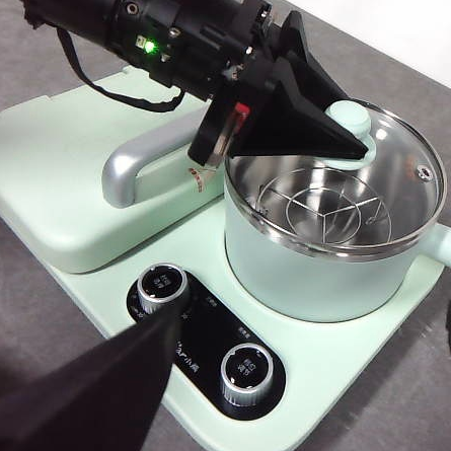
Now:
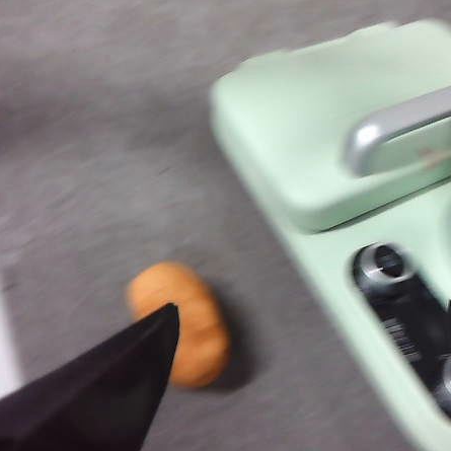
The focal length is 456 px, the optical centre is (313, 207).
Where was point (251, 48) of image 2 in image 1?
[26, 100]
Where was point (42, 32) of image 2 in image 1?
out of view
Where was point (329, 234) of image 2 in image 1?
[106, 270]
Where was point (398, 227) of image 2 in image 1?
[180, 248]
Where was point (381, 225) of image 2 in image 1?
[162, 250]
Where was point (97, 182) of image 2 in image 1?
out of view
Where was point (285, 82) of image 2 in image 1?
[42, 128]
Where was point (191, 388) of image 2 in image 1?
out of view
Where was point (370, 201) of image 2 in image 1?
[144, 228]
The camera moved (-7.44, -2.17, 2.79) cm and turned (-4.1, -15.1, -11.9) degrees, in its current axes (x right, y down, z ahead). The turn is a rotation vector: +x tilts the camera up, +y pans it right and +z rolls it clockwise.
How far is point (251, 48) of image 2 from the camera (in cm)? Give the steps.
In image 1: (26, 100)
Lens distortion: small
Corrected for the turn = (26, 100) rotated by (4.1, 15.1, 11.9) degrees = (196, 38)
Shift in x = 196 - 251 = -55 px
Pixels from centre = 196 - 313 = -117 px
Depth = (focal length * move right - pixels from centre * move ahead) / shift = (456 * (-7.44) - (-117) * 2.79) / (-55) = (-3392.64 - (-326.43)) / (-55) = -3066.21 / (-55) = 55.7 cm
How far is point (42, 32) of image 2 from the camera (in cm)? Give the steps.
In image 1: out of view, so can't triangulate
Depth by eye: about 55.1 cm
